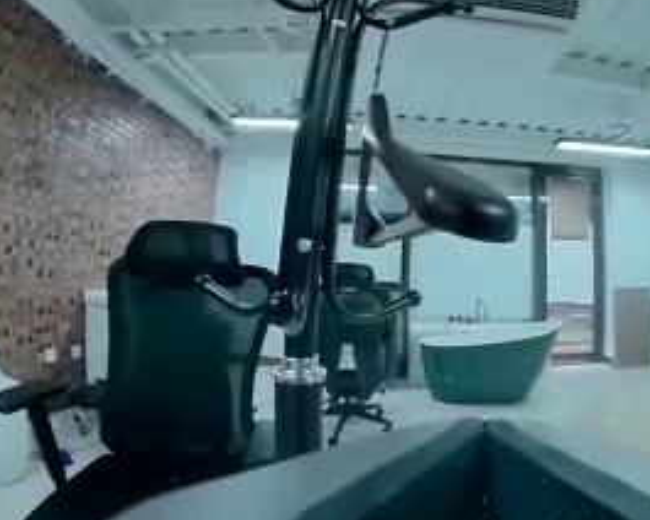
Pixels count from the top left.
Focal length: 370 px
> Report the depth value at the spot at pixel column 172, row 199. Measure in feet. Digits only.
25.3
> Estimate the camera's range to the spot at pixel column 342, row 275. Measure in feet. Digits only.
15.9
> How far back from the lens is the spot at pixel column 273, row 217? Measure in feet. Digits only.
29.7
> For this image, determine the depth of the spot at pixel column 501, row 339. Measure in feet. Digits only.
18.6
